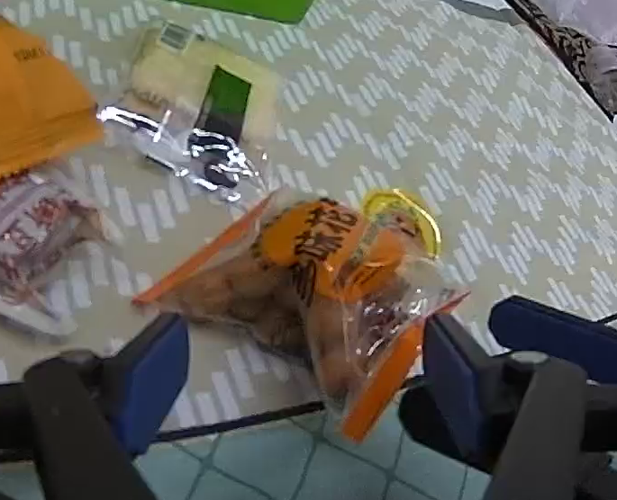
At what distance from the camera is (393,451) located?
0.650ft

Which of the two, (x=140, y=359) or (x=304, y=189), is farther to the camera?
(x=304, y=189)

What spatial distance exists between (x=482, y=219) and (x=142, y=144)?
160mm

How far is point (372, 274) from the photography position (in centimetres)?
17.3

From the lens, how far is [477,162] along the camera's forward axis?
0.33m

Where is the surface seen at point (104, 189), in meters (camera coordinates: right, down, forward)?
(-0.066, -0.019, 0.209)

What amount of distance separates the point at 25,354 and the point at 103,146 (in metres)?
0.09

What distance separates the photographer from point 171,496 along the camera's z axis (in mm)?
158

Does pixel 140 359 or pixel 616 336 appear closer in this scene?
pixel 140 359

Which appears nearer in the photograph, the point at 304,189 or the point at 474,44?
the point at 304,189

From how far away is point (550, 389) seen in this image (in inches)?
3.60

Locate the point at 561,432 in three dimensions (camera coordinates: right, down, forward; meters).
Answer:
(0.032, 0.024, 0.080)

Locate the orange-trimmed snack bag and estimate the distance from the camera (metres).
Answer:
[305,286], 0.179 metres

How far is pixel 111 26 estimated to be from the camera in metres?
0.26

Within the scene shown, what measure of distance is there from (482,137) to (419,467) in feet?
0.70

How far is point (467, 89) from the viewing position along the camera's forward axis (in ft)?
1.27

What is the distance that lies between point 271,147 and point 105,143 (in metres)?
0.07

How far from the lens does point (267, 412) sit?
188mm
